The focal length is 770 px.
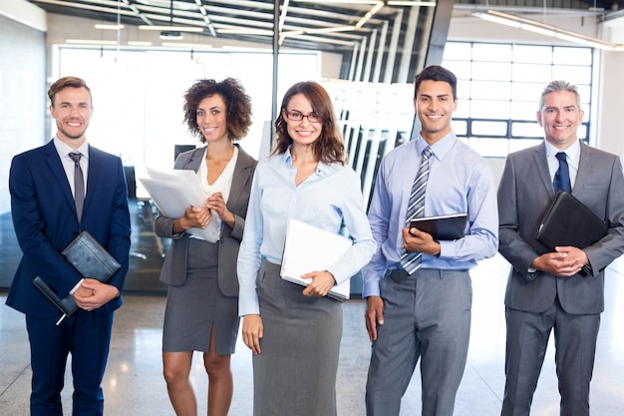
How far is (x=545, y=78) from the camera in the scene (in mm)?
17906

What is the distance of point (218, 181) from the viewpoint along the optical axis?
3.49 m

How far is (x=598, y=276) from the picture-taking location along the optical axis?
328 cm

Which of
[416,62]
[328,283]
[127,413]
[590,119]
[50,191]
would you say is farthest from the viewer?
[590,119]

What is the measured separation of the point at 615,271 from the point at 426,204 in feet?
25.1

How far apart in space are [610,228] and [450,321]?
0.87 m

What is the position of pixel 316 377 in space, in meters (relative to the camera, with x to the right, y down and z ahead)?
(0.02, 0.60, 2.73)

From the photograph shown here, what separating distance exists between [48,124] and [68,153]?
4.02 metres

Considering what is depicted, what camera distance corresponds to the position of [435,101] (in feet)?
9.53

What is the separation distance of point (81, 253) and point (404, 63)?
435 cm

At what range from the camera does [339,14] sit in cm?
686

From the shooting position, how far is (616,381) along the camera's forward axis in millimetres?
5016

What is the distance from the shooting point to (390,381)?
3.00 meters

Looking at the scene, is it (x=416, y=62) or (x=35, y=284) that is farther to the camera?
(x=416, y=62)

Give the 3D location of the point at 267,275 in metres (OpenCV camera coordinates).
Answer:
(-0.16, 0.24, 2.75)

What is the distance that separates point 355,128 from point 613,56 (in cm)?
1247

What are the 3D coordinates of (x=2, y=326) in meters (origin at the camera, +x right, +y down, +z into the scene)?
(-2.43, 0.93, 6.08)

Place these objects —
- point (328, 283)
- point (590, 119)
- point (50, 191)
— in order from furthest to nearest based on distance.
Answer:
point (590, 119), point (50, 191), point (328, 283)

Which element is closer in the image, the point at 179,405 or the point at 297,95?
the point at 297,95

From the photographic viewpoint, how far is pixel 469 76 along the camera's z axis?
17.9 m

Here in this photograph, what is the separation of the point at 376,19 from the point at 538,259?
4096mm

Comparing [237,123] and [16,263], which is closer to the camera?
[237,123]

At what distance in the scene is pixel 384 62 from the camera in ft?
22.6
